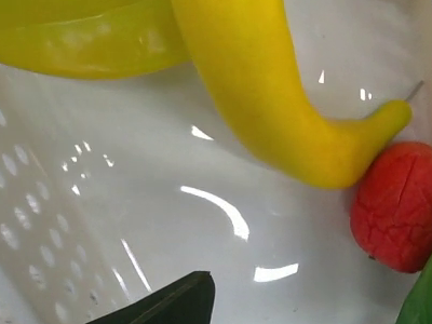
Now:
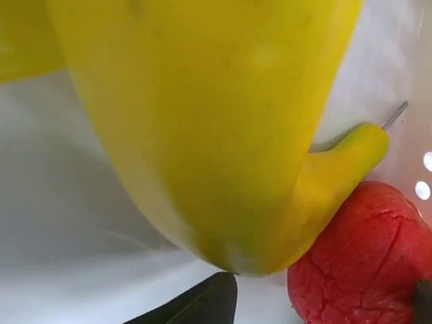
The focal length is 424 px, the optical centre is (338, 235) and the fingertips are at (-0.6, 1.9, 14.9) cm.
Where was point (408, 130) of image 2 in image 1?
[430, 102]
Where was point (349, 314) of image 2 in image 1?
[387, 233]
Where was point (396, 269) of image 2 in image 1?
[414, 193]
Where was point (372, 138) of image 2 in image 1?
[395, 107]
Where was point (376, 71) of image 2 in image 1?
[391, 69]
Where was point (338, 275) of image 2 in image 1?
[375, 206]
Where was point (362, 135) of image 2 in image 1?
[387, 106]
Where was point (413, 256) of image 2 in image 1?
[425, 180]
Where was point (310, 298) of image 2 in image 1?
[362, 229]
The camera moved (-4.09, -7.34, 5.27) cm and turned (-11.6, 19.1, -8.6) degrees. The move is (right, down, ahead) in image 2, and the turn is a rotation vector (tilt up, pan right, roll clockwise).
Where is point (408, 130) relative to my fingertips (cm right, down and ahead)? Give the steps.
In image 1: (430, 102)
Lens distortion: small
Corrected for the turn = (430, 102) rotated by (11.6, -19.1, 8.6) degrees = (316, 10)
Parallax in y = 10 - 130 = -120 px
Pixels from centre = 10 - 235 = -225 px
Depth = (focal length · move down - pixels from centre · move ahead) / parallax = (424 · (-7.34) - (-225) · 5.27) / (-120) = (-3112.16 - (-1185.75)) / (-120) = -1926.41 / (-120) = 16.1 cm
Right of the camera = (x - centre x) · depth / focal length = (408 - 338) · 16.1 / 424 = 2.7 cm
Down from the camera = (y - centre y) · depth / focal length = (130 - 235) · 16.1 / 424 = -4.0 cm
Offset = (right, down, depth) - fingertips = (2.7, -4.0, 16.1) - (-0.6, 1.9, 14.9) = (3.3, -5.9, 1.2) cm
Between the fingers? no
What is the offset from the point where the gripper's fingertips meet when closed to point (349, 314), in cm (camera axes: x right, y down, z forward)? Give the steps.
In image 1: (387, 233)
Lens distortion: small
Corrected for the turn = (387, 233) rotated by (11.6, -19.1, 8.6) degrees = (250, 141)
Parallax in y = 141 - 314 = -173 px
Pixels from centre = 141 - 235 = -94 px
Depth = (focal length · move down - pixels from centre · move ahead) / parallax = (424 · (-7.34) - (-94) · 5.27) / (-173) = (-3112.16 - (-495.38)) / (-173) = -2616.78 / (-173) = 15.1 cm
Right of the camera = (x - centre x) · depth / focal length = (349 - 338) · 15.1 / 424 = 0.4 cm
Down from the camera = (y - centre y) · depth / focal length = (314 - 235) · 15.1 / 424 = 2.8 cm
Offset = (right, down, depth) - fingertips = (0.4, 2.8, 15.1) - (-0.6, 1.9, 14.9) = (1.0, 0.9, 0.2) cm
Between the fingers? yes
